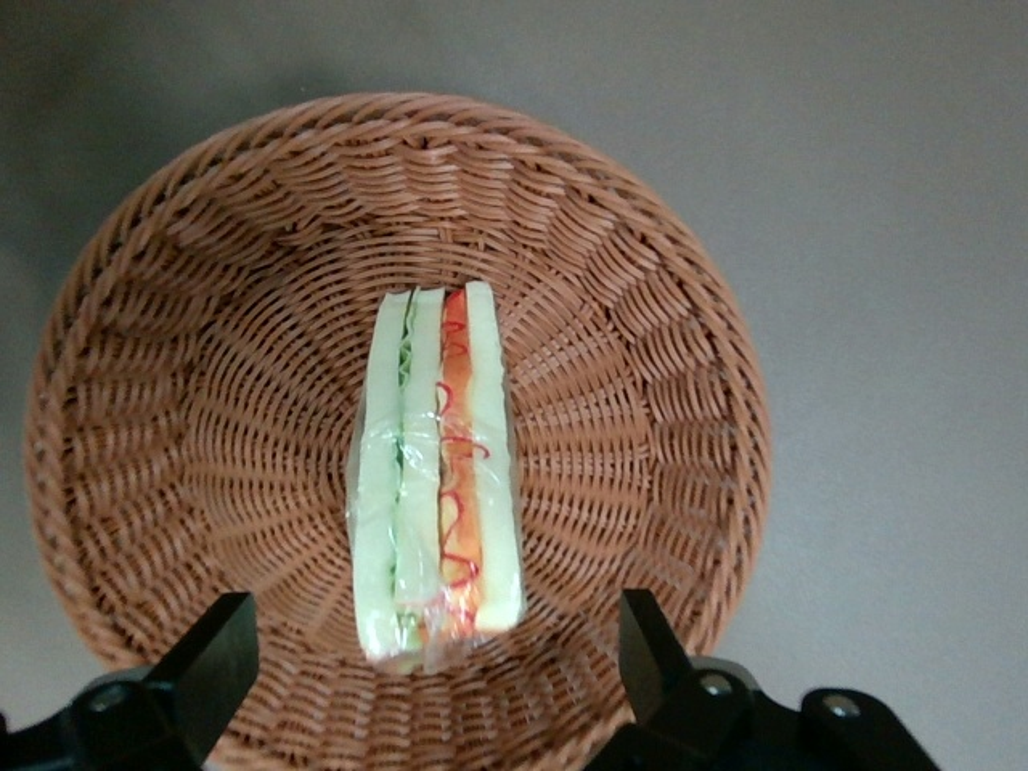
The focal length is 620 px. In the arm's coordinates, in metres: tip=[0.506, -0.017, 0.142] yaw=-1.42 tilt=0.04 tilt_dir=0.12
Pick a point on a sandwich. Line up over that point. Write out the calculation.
Sandwich: pixel (434, 474)
Spot straight below the gripper: (477, 559)
Gap right in the picture: about -0.014 m
Gap up in the picture: about 0.021 m
Picture right, in the arm's axes = (cos(yaw), sin(yaw)) = (cos(-1.42), sin(-1.42)) = (0.150, -0.989)
Picture up, in the arm's axes = (-sin(yaw), cos(yaw)) = (0.989, 0.150)
Move = gap right * picture right + gap up * picture up = -0.014 * (0.150, -0.989) + 0.021 * (0.989, 0.150) = (0.019, 0.017) m
Goal = tip + move = (0.506, -0.017) + (0.019, 0.017) = (0.525, 0.000) m
Length of the move = sqrt(0.019^2 + 0.017^2) = 0.025 m
Lined up before moving (within 0.02 m)? 0.025 >= 0.02, so no
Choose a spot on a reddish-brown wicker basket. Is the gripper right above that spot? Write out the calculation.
Reddish-brown wicker basket: pixel (643, 322)
Spot straight below the gripper: (477, 559)
Gap right in the picture: about 0.067 m
Gap up in the picture: about 0.069 m
Picture right, in the arm's axes = (cos(yaw), sin(yaw)) = (cos(-1.42), sin(-1.42)) = (0.150, -0.989)
Picture up, in the arm's axes = (-sin(yaw), cos(yaw)) = (0.989, 0.150)
Move = gap right * picture right + gap up * picture up = 0.067 * (0.150, -0.989) + 0.069 * (0.989, 0.150) = (0.078, -0.056) m
Goal = tip + move = (0.506, -0.017) + (0.078, -0.056) = (0.584, -0.073) m
Length of the move = sqrt(0.078^2 + (-0.056)^2) = 0.096 m
Lined up (within 0.02 m)? 0.096 >= 0.02, so no
